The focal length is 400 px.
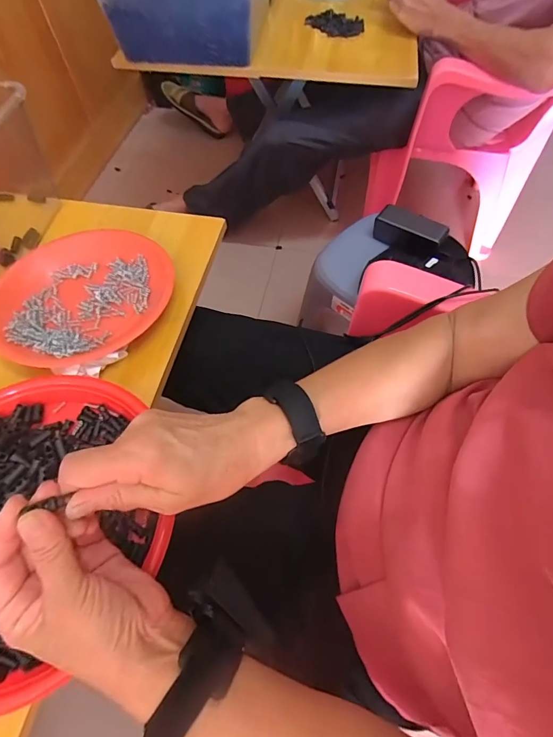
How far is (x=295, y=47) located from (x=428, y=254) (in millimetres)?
699

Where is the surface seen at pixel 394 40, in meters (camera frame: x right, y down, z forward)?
(0.255, -0.708, 0.798)

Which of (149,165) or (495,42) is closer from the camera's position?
(495,42)

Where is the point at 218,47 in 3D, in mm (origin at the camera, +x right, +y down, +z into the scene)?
(-109, -602, 704)

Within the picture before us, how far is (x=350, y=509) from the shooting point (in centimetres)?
36.1

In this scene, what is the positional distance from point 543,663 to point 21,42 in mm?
1630

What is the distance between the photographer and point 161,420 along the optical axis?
264 mm

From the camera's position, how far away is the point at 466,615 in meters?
0.223

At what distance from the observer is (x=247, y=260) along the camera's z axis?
1110 mm

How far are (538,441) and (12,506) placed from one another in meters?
0.306

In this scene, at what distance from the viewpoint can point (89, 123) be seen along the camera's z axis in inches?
51.89

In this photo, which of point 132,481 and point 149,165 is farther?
point 149,165

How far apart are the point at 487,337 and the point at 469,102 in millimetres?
779

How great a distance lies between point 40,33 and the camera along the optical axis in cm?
108.5

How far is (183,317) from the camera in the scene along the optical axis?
45.7 cm

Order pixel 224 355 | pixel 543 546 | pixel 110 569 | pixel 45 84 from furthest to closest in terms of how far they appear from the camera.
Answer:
pixel 45 84, pixel 224 355, pixel 110 569, pixel 543 546

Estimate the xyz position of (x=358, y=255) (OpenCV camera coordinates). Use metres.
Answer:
(0.159, -0.219, 0.744)

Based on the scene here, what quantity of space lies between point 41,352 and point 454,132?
960 mm

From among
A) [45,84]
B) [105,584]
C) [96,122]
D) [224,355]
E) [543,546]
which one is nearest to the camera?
[543,546]

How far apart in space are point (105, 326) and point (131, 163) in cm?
129.3

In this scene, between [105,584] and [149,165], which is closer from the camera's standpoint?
[105,584]

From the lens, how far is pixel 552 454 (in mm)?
217

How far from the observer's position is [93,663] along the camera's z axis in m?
0.230
